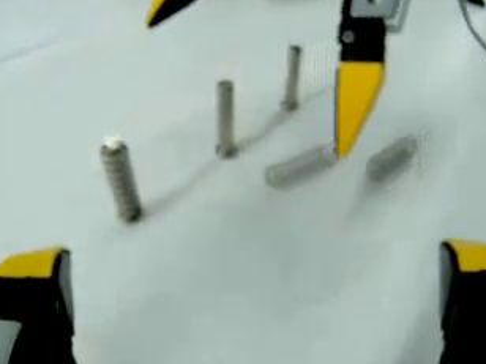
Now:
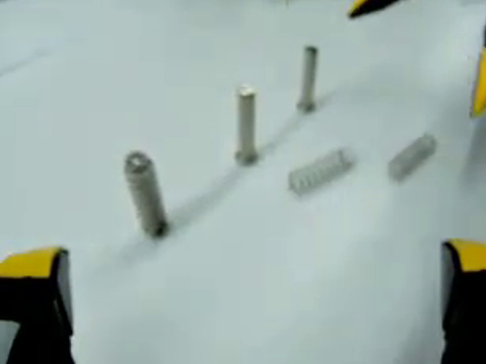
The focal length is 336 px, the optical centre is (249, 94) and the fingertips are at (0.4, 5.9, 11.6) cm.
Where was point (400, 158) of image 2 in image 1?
[378, 157]
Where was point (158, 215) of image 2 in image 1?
[133, 200]
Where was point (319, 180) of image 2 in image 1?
[297, 175]
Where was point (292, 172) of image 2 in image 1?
[270, 166]
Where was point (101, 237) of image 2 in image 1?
[82, 226]
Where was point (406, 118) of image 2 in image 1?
[389, 120]
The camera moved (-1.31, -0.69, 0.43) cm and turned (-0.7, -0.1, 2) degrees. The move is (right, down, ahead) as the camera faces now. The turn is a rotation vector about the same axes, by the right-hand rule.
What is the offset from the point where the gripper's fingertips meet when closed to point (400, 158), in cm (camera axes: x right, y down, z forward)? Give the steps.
Match in image 1: (378, 157)
Lens distortion: too large to triangulate
Depth by eye ≈ 22.1 cm
Right of the camera ≈ 10.7 cm
Down from the camera ≈ 4.6 cm
From the fingertips = (right, down, depth) − fingertips = (10.7, 4.6, 22.1) − (0.4, 5.9, 11.6) = (10.3, -1.3, 10.5) cm
Between the fingers? no
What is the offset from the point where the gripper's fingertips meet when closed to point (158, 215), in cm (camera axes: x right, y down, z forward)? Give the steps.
Match in image 1: (133, 200)
Lens distortion: too large to triangulate
Depth by eye ≈ 17.5 cm
Right of the camera ≈ -5.1 cm
Down from the camera ≈ 6.8 cm
From the fingertips = (right, down, depth) − fingertips = (-5.1, 6.8, 17.5) − (0.4, 5.9, 11.6) = (-5.5, 0.9, 5.9) cm
Between the fingers? no
